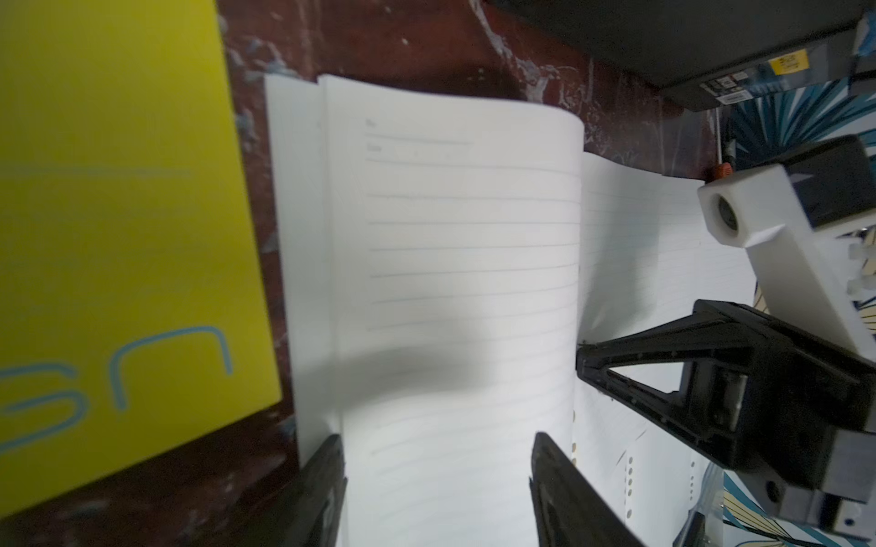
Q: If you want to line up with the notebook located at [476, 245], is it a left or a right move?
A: Should be right.
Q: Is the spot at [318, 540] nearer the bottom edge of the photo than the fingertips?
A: Yes.
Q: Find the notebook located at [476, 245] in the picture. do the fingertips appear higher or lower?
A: The fingertips are lower in the picture.
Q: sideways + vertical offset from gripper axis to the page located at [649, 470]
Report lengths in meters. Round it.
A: About 0.21 m right and 0.21 m down.
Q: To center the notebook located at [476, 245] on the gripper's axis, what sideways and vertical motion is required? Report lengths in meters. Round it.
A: It's 0.02 m right and 0.04 m up in the gripper's frame.
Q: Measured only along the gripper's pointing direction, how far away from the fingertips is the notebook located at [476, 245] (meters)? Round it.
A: 0.05 m more.
